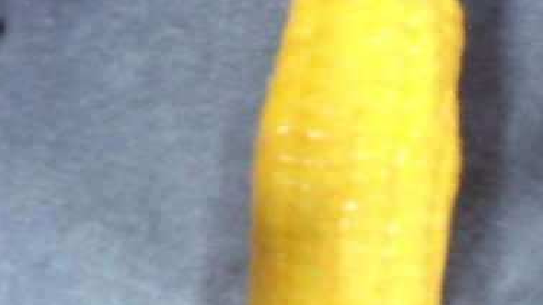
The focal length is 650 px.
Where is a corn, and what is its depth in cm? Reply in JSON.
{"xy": [351, 282], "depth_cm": 11.8}
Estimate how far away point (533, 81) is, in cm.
14.3
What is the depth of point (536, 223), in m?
0.148
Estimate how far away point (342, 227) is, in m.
0.116
